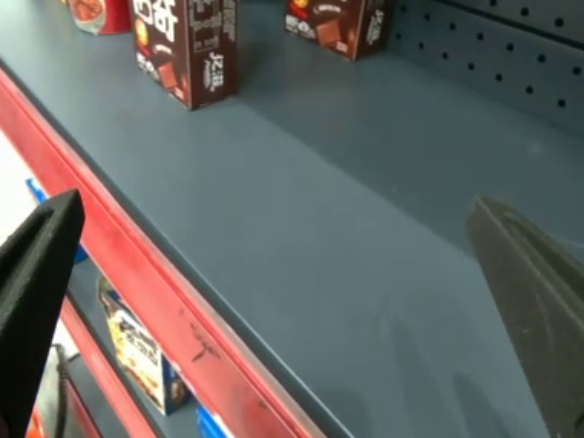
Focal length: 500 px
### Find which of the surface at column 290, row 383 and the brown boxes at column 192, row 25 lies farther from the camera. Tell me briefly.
The brown boxes at column 192, row 25 is more distant.

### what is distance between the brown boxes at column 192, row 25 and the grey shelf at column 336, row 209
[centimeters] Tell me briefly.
About 15.5cm, straight-line.

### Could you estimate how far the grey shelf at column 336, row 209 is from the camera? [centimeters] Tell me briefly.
About 31.1cm.

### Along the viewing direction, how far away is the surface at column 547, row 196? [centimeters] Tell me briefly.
The camera is 33.1cm from the surface at column 547, row 196.

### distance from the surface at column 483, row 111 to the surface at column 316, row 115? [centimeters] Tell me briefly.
I'd say 12.9cm.

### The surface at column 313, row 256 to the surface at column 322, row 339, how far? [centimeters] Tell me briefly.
5.2cm

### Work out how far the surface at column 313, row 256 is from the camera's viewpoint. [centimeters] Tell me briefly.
Roughly 28.2cm from the viewpoint.

